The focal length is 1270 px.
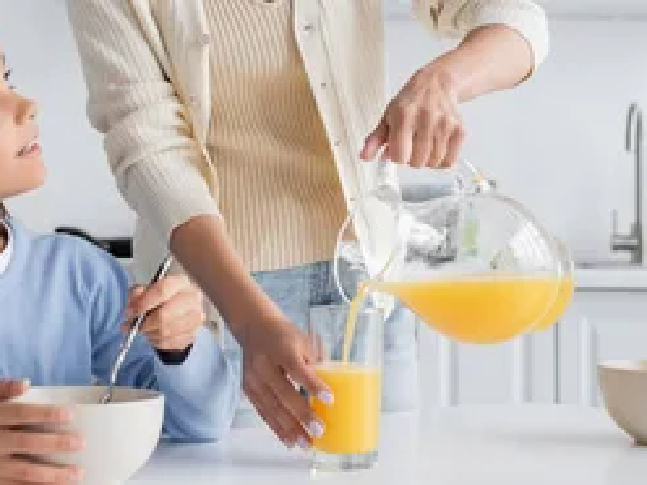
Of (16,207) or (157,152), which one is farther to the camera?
(16,207)

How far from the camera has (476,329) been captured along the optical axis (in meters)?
0.90

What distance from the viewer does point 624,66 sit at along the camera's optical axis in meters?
2.74

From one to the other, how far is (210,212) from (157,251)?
172mm

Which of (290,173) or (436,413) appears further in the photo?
(290,173)

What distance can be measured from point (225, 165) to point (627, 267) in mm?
1272

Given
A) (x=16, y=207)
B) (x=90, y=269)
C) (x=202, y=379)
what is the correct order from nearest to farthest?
(x=202, y=379), (x=90, y=269), (x=16, y=207)

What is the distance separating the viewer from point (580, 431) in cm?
95

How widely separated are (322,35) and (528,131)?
158 centimetres

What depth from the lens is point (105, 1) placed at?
3.99 ft

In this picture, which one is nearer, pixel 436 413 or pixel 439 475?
pixel 439 475

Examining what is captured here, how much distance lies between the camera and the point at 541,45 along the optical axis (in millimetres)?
1174

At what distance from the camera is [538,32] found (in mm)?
1171

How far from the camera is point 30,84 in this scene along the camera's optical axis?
2658mm

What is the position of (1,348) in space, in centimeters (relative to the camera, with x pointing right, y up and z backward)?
(-26, -8, -101)

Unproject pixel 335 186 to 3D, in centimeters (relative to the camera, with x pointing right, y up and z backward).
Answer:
(1, 5, -120)

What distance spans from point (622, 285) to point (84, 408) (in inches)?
61.9

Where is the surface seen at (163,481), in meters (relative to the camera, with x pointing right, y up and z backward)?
(-0.10, -0.14, -0.76)

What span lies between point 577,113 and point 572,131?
4cm

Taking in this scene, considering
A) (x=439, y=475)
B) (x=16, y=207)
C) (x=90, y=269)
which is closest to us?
(x=439, y=475)

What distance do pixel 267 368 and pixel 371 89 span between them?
48 cm

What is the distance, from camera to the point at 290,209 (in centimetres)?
121

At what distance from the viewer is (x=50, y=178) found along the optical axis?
8.75 feet
